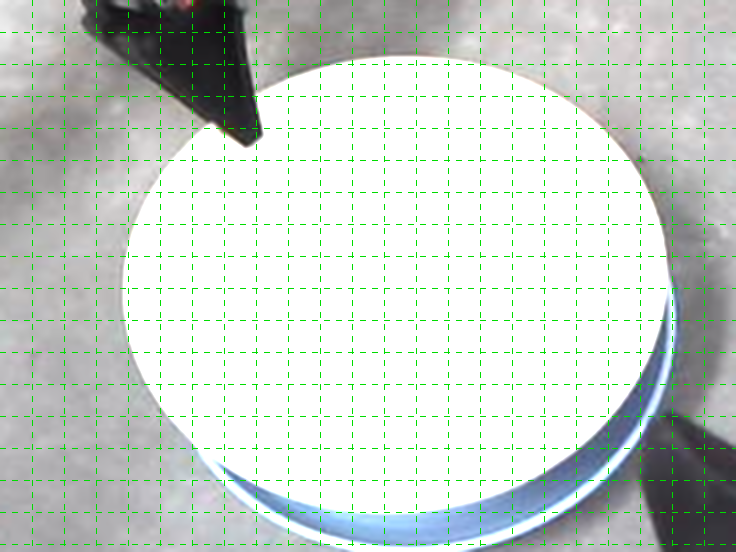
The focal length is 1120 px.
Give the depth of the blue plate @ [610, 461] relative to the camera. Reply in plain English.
The blue plate @ [610, 461] has a depth from the camera of 39.0 cm.
